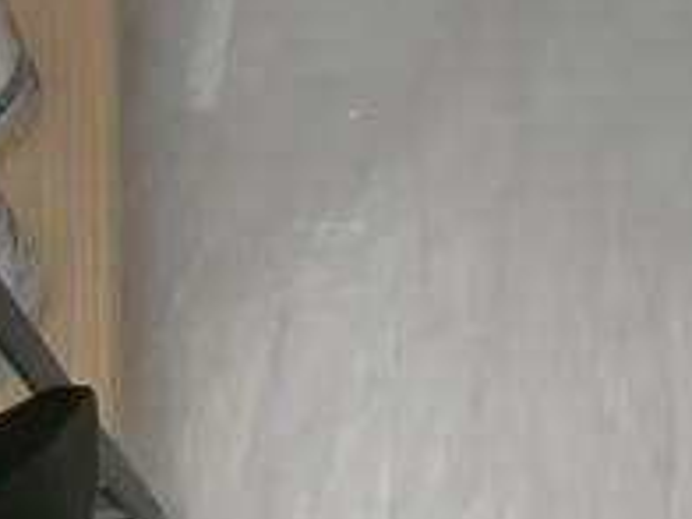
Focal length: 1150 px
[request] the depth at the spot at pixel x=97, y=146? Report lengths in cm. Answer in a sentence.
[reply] From the viewpoint of this photo, the spot at pixel x=97, y=146 is 31.2 centimeters away.
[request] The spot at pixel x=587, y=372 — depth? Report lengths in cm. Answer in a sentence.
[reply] The range from the camera to the spot at pixel x=587, y=372 is 31.4 centimeters.
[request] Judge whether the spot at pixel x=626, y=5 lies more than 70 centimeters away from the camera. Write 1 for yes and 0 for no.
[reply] 0
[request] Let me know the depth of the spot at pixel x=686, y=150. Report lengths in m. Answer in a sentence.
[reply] The distance between the lens and the spot at pixel x=686, y=150 is 0.348 meters.
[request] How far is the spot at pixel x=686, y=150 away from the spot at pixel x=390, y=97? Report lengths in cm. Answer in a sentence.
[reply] In the real scene, the spot at pixel x=686, y=150 and the spot at pixel x=390, y=97 are separated by 9.4 centimeters, point to point.
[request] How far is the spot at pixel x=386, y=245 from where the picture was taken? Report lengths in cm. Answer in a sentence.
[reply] In camera coordinates, the spot at pixel x=386, y=245 has a depth of 33.8 centimeters.
